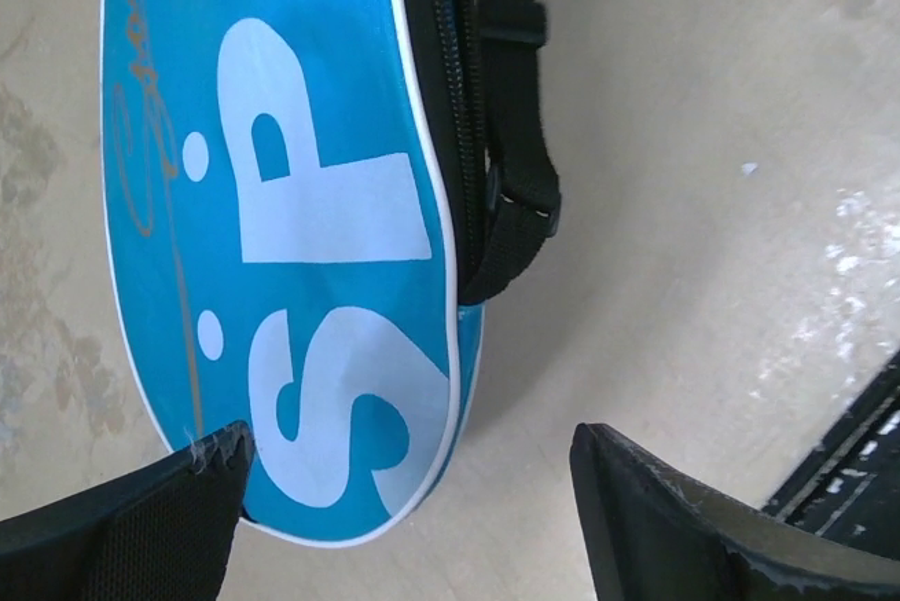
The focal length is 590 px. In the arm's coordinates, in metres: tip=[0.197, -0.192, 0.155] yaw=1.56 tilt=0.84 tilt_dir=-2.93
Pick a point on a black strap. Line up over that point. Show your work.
Black strap: pixel (537, 205)
Where the gripper would land: (507, 382)
Offset right in the picture ~ 0.026 m
Offset up in the picture ~ 0.058 m
Picture right, in the arm's axes = (cos(yaw), sin(yaw)) = (cos(1.56), sin(1.56)) = (0.011, 1.000)
Picture up, in the arm's axes = (-sin(yaw), cos(yaw)) = (-1.000, 0.011)
Move = offset right * picture right + offset up * picture up = 0.026 * (0.011, 1.000) + 0.058 * (-1.000, 0.011) = (-0.058, 0.027) m
New position = tip + move = (0.197, -0.192) + (-0.058, 0.027) = (0.139, -0.165) m
Distance to move = sqrt((-0.058)**2 + 0.027**2) = 0.064 m
Lined up to begin with (within 0.02 m)? 0.064 >= 0.02, so no
